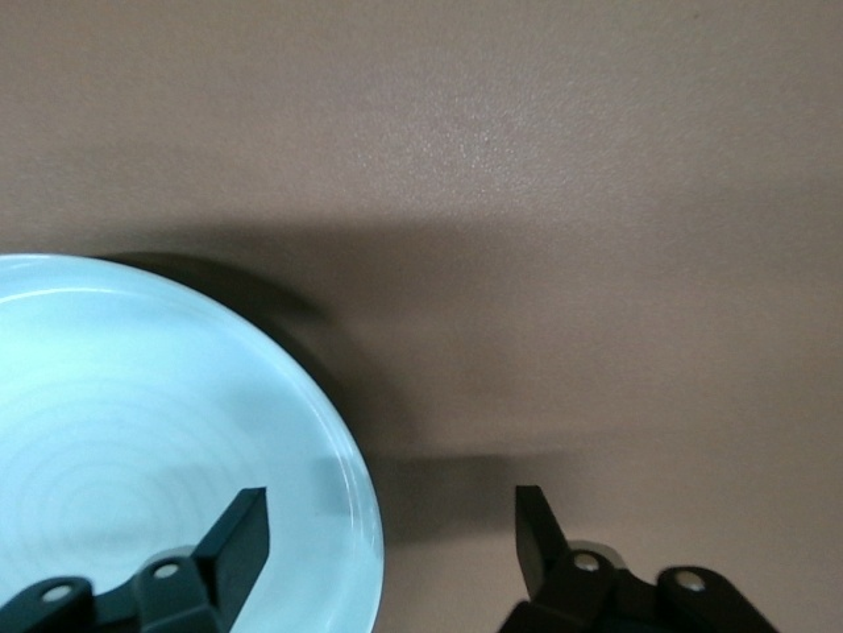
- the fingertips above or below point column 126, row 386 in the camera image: below
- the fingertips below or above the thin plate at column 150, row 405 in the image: below
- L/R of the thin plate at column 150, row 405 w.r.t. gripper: left
